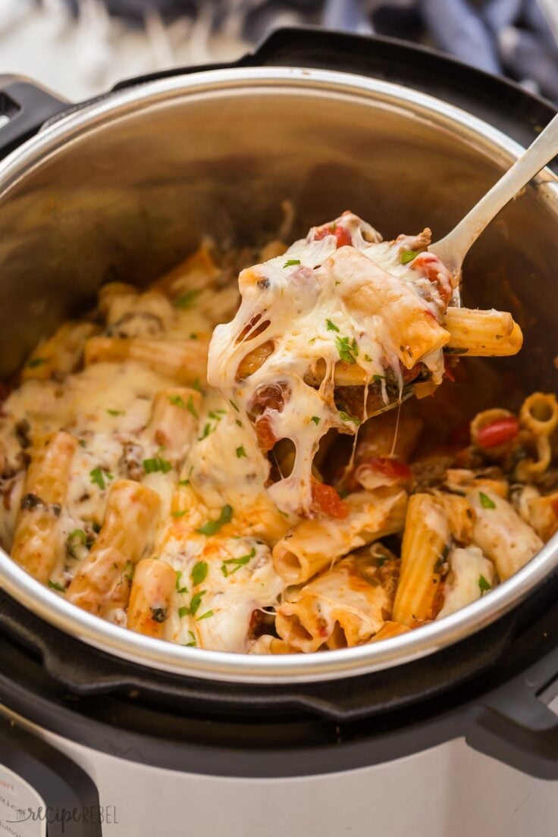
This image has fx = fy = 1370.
<question>Determine whether the cooked pasta tube located at x=43, y=507 is located at a distance greater than 63 centimeters from the camera.
A: No B: Yes</question>
<answer>A</answer>
<question>Would you say the spot at pixel x=181, y=260 is behind the spot at pixel x=440, y=603, depth-wise, from the camera's view?
A: No B: Yes</question>
<answer>B</answer>
<question>Hey, which is nearer the camera, the spot at pixel x=351, y=616 or the spot at pixel x=58, y=298?
A: the spot at pixel x=58, y=298 B: the spot at pixel x=351, y=616</question>
<answer>B</answer>
